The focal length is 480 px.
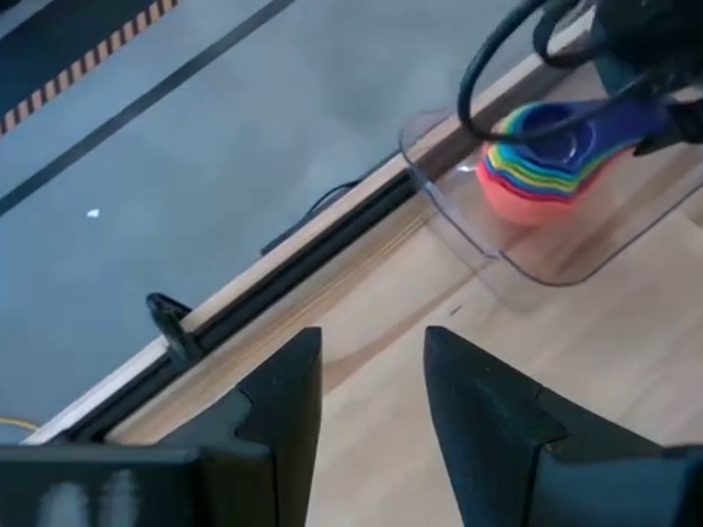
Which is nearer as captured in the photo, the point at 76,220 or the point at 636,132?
the point at 636,132

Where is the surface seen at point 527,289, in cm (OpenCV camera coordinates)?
(14.8, 2.2, 40.3)

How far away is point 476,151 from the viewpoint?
1.495 feet

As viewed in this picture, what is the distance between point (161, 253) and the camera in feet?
4.86

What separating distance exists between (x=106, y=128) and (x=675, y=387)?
1871 millimetres

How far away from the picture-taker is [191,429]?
0.06 meters

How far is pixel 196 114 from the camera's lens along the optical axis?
5.433ft

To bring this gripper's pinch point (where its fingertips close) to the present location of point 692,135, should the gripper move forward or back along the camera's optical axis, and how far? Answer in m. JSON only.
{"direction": "forward", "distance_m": 0.193}

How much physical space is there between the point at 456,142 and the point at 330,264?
6.45 inches

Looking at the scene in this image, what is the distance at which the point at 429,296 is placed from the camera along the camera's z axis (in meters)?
0.41

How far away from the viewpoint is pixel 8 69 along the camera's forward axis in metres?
1.91

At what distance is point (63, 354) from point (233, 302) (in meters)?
1.28

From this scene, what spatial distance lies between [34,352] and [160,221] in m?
0.56

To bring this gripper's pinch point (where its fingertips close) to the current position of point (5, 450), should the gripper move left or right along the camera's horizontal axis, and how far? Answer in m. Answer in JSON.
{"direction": "left", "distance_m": 0.032}

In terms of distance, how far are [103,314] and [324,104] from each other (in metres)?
0.98

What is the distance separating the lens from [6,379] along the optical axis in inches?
55.58

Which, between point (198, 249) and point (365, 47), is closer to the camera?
point (198, 249)

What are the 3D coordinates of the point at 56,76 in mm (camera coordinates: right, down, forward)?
(-1179, -746, 1844)

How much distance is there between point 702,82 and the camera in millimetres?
277

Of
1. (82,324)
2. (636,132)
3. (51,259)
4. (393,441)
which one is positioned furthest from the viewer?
(51,259)

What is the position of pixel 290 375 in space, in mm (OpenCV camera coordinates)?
(-10, 19, 78)

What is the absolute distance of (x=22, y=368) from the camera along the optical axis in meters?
1.42

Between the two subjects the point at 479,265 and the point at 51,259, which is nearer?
the point at 479,265

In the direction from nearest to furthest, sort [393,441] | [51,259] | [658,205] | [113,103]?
[393,441]
[658,205]
[51,259]
[113,103]

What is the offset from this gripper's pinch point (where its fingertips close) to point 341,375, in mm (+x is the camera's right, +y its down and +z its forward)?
(-15, 75, 293)

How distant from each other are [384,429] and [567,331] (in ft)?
0.55

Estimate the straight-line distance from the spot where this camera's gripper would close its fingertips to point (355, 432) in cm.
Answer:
29.9
